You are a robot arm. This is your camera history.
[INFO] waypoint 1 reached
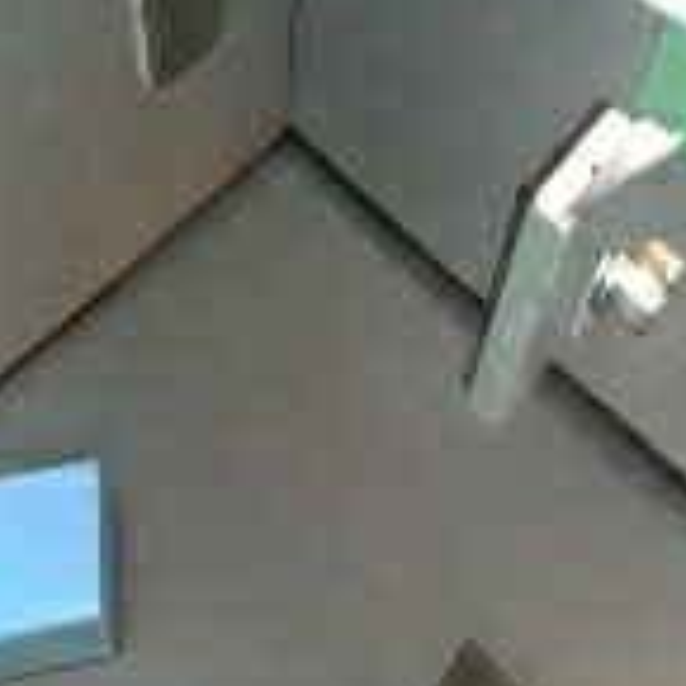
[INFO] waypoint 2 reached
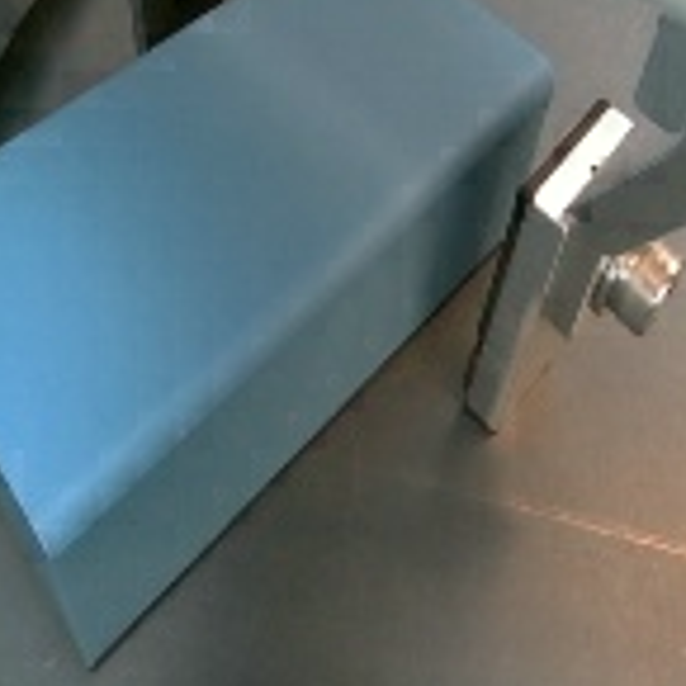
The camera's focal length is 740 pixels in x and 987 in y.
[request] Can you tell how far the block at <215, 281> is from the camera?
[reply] 0.100 metres
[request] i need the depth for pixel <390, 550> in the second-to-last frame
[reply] 0.306 metres
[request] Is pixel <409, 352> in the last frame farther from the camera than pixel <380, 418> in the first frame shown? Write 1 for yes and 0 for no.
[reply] 0
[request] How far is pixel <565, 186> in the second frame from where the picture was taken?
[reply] 0.103 metres
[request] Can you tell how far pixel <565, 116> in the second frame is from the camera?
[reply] 0.174 metres
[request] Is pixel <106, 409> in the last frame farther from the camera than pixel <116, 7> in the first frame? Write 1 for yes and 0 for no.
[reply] 0
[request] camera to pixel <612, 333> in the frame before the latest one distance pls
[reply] 0.335 metres
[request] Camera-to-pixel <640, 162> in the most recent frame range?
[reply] 0.093 metres
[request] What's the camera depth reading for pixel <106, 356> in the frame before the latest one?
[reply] 0.336 metres
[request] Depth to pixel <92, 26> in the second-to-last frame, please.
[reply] 0.336 metres
